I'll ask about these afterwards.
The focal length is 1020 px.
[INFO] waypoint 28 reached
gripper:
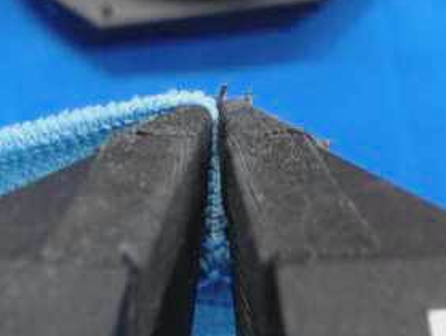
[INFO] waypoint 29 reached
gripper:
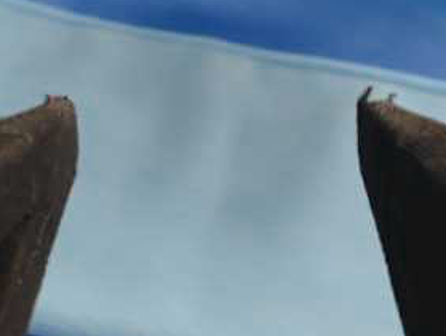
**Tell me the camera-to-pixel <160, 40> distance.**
425 millimeters, roughly.

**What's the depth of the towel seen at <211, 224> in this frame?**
Estimated at 364 millimeters.

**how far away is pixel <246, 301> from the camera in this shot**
The camera is 343 millimeters from pixel <246, 301>.

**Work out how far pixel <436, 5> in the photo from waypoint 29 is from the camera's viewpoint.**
Maybe 444 millimeters.

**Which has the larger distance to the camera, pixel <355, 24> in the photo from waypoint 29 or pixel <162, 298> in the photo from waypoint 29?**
That's pixel <355, 24> in the photo from waypoint 29.

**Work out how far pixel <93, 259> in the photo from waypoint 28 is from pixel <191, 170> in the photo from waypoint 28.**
Best guess: 37 millimeters.

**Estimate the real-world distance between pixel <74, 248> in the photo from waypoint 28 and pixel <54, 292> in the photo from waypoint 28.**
Around 10 millimeters.

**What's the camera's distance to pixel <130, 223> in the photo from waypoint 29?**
It's roughly 365 millimeters from the lens.

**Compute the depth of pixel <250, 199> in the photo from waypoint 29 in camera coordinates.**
I'd estimate 372 millimeters.

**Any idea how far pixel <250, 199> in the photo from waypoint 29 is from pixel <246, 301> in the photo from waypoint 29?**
Close to 44 millimeters.

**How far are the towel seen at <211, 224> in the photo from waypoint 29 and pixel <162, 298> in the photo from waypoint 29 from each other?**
About 35 millimeters, straight-line.

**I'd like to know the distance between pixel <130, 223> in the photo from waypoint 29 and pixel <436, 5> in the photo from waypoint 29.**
Around 175 millimeters.

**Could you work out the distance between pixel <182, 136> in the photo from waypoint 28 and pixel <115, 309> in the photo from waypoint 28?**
55 millimeters or so.

